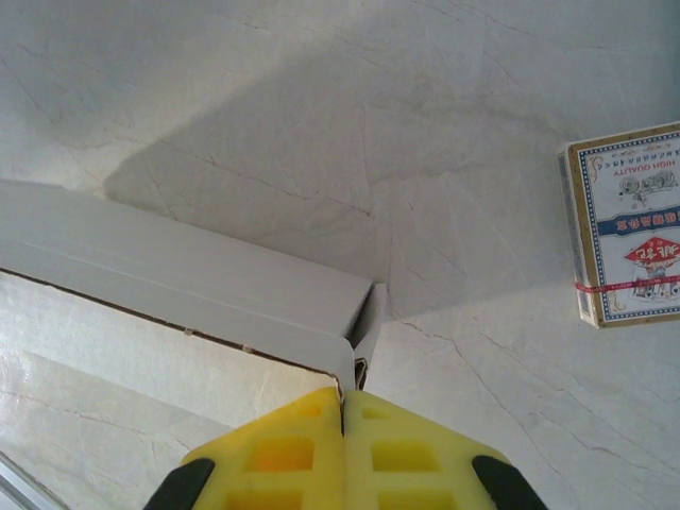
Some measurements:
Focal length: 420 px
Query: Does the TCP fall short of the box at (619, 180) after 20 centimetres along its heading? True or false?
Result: False
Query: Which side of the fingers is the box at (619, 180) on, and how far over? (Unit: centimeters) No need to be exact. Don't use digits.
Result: Thirteen centimetres right
